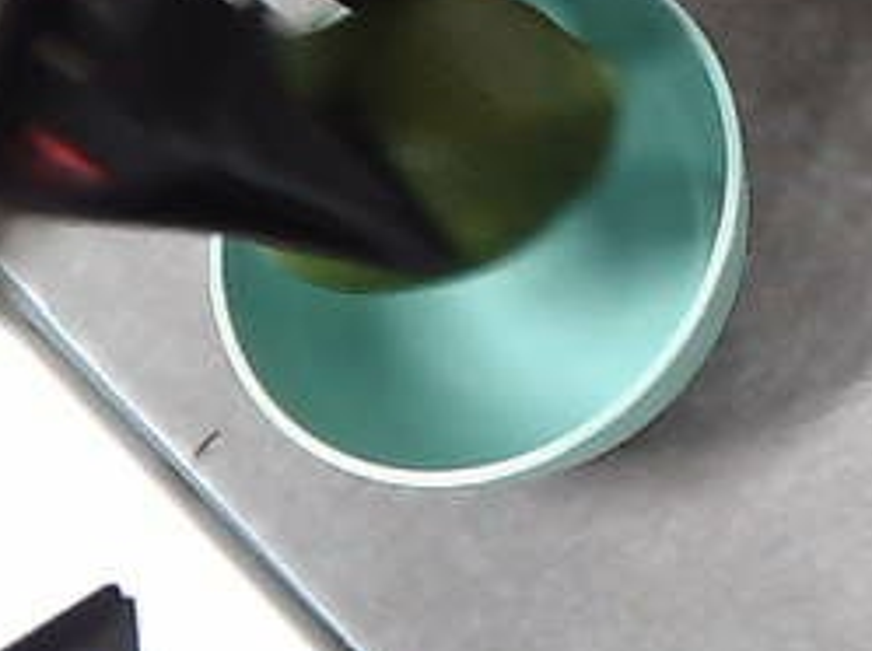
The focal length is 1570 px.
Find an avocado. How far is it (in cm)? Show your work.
Pixel: (457, 117)
Edge pixels: (376, 5), (568, 200)
Span in the image = √((568 - 376)² + (200 - 5)²) = 274 px
Actual span ≈ 4.9 cm
Distance = focal length × actual span / span in the image = 1570 × 4.9 / 274 = 28.1 cm
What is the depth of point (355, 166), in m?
0.257
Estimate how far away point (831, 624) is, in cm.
32.6
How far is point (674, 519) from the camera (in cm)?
34.6
